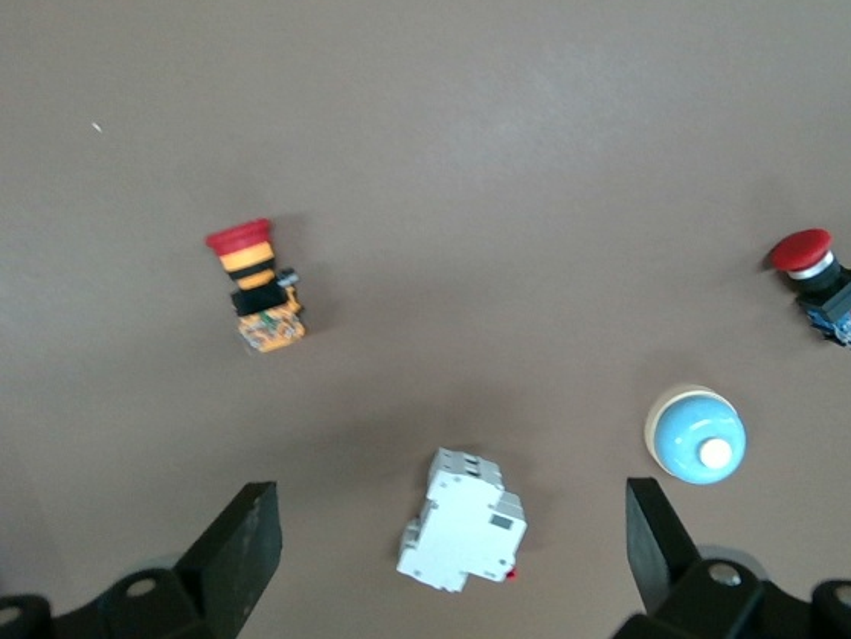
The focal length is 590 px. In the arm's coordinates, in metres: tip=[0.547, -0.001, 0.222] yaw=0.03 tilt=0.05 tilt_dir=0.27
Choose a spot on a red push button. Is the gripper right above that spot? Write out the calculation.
Red push button: pixel (824, 282)
Going straight down, the gripper lands at: (453, 330)
Offset right in the picture ~ 0.238 m
Offset up in the picture ~ 0.031 m
Picture right, in the arm's axes = (cos(yaw), sin(yaw)) = (cos(0.03), sin(0.03)) = (1.000, 0.030)
Picture up, in the arm's axes = (-sin(yaw), cos(yaw)) = (-0.030, 1.000)
Move = offset right * picture right + offset up * picture up = 0.238 * (1.000, 0.030) + 0.031 * (-0.030, 1.000) = (0.237, 0.038) m
New position = tip + move = (0.547, -0.001) + (0.237, 0.038) = (0.784, 0.037) m
Distance to move = sqrt(0.237**2 + 0.038**2) = 0.240 m
Lined up (within 0.02 m)? 0.240 >= 0.02, so no
